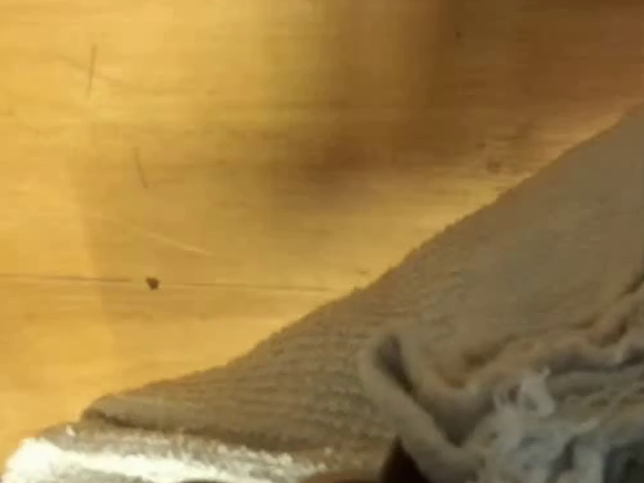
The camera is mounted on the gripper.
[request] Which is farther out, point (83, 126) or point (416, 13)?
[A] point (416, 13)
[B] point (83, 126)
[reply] B
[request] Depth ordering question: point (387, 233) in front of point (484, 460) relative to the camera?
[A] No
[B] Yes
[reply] A
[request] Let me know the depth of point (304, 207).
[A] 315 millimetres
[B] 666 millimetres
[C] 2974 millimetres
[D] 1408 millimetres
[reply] A
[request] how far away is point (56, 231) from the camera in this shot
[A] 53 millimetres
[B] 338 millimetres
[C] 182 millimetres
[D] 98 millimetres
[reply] B
